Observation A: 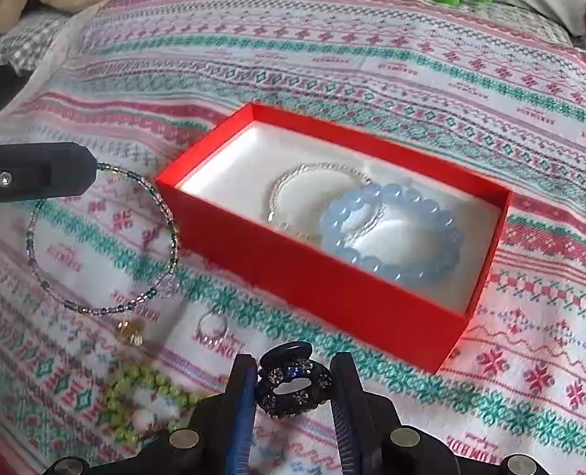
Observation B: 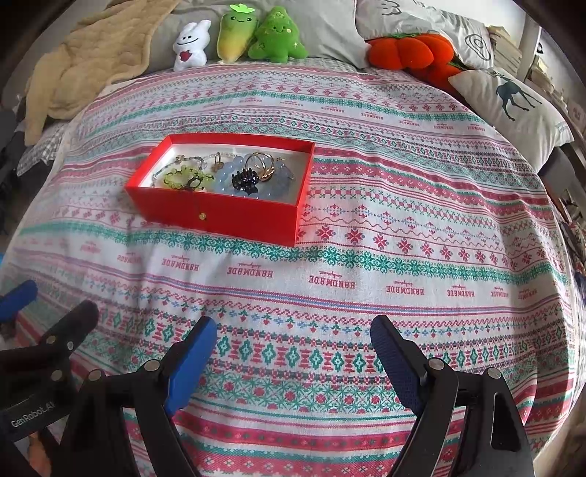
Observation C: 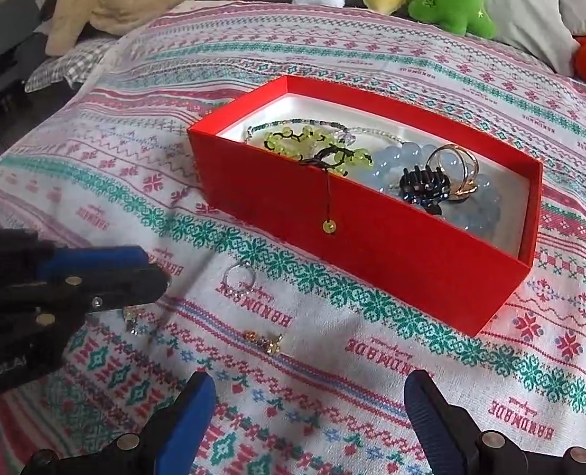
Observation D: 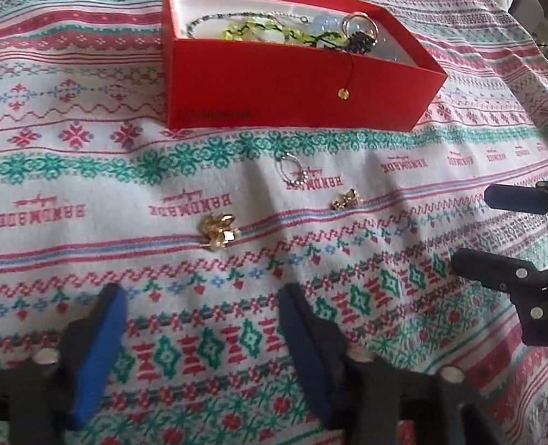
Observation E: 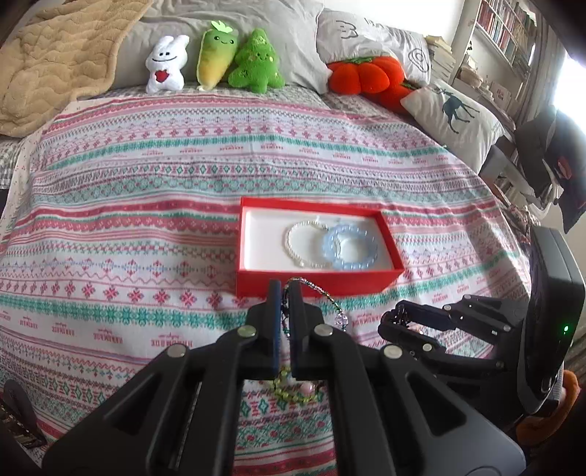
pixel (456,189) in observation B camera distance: 26.4 centimeters.
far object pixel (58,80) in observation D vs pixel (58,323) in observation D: Pixel (58,80) in observation D.
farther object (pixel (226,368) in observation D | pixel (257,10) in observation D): Pixel (257,10) in observation D.
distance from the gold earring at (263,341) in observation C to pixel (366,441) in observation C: 6.4 centimeters.
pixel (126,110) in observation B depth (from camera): 33.0 centimeters.
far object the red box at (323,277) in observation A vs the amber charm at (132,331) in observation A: The amber charm.
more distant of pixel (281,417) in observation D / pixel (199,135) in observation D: Pixel (199,135) in observation D.
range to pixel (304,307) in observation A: 20.5 centimeters.
